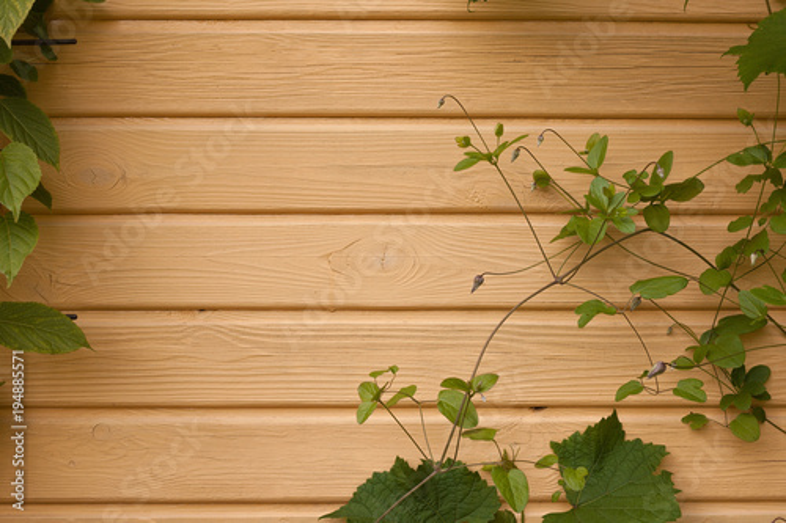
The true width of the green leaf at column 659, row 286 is 2.5 centimetres.
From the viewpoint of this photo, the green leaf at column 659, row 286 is 107.1 centimetres away.
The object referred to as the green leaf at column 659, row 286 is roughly 7.5 centimetres long.
